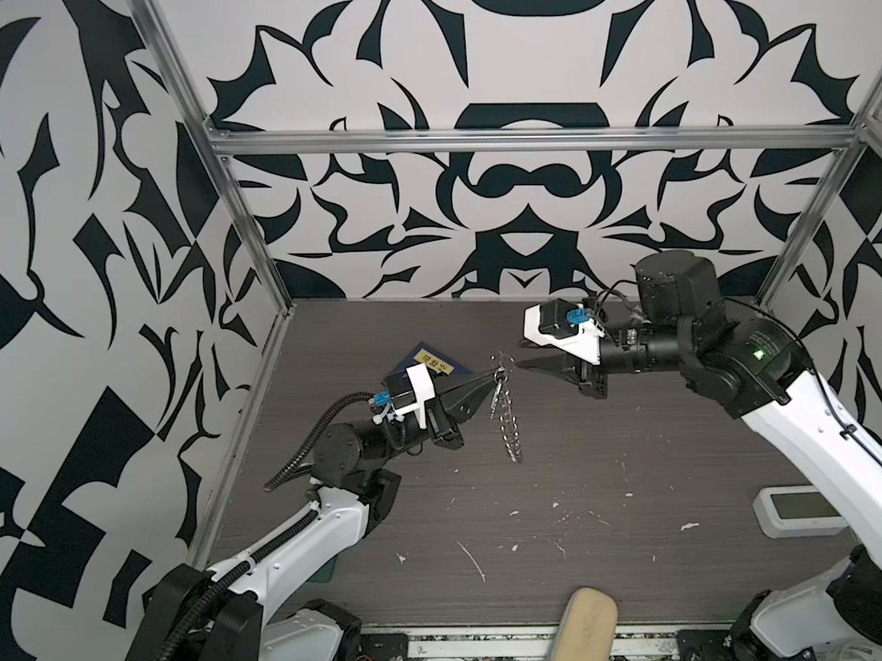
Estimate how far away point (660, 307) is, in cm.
47.8
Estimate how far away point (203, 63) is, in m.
0.854
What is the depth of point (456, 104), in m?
0.915
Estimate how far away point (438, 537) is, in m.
0.878
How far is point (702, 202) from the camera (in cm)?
107.7
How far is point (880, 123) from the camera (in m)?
0.890
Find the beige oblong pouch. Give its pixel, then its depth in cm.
(577, 659), 72.9 cm
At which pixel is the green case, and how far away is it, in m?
(323, 575), 0.826 m
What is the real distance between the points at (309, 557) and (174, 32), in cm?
85.3
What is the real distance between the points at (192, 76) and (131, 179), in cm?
23.0
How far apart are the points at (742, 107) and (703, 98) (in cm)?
7.6
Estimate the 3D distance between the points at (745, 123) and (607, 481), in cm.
71.4
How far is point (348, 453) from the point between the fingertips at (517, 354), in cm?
21.9
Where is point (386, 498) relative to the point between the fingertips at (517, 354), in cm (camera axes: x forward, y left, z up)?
2.3, 16.0, -17.7
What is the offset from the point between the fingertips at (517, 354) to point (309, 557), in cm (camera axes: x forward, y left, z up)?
-8.2, 21.5, -20.7
